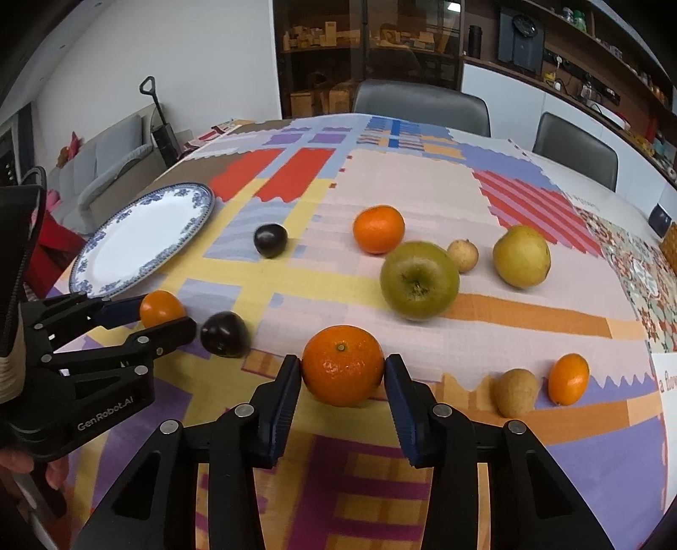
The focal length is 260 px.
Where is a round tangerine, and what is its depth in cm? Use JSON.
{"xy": [343, 365], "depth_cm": 10.3}
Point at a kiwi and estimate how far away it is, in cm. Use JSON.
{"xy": [515, 391], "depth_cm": 11.0}
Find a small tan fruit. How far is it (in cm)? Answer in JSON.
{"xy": [463, 255], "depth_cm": 17.8}
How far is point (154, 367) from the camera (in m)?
0.142
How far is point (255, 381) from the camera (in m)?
0.140
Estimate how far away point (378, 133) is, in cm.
43.7
